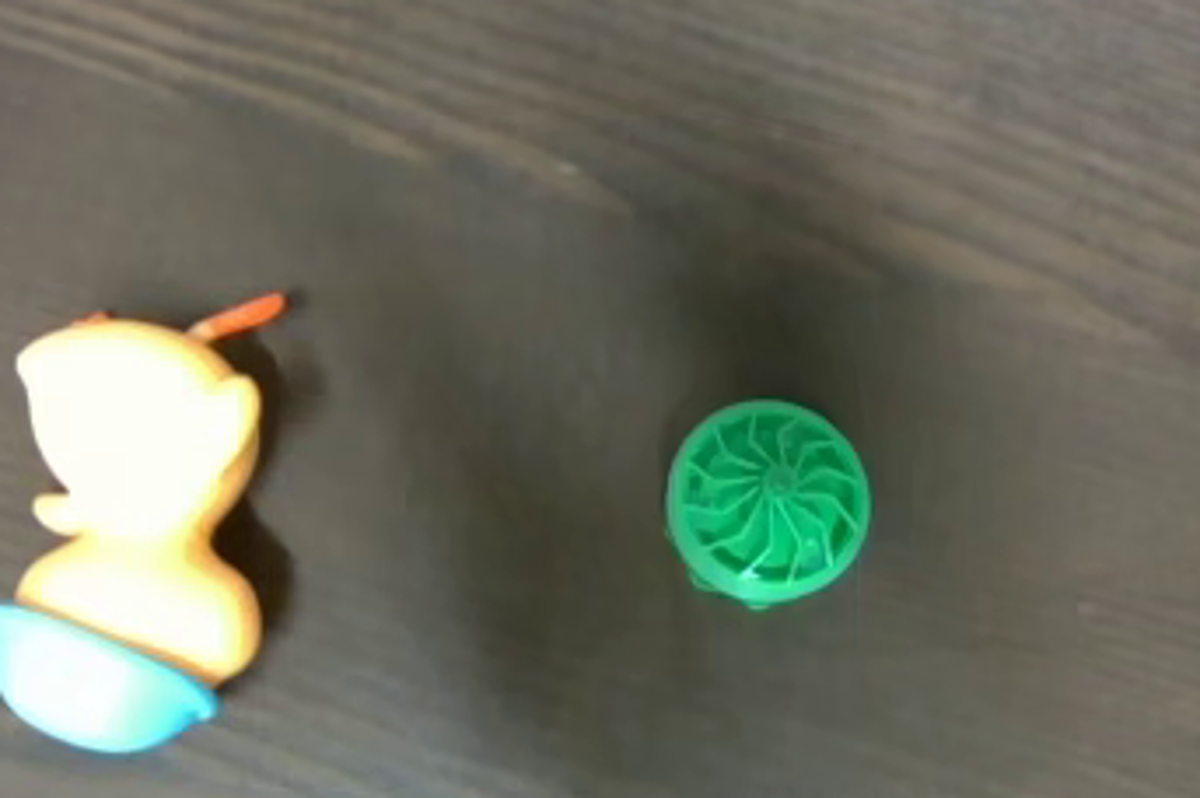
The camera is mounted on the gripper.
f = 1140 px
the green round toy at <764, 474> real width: 5.1 cm.
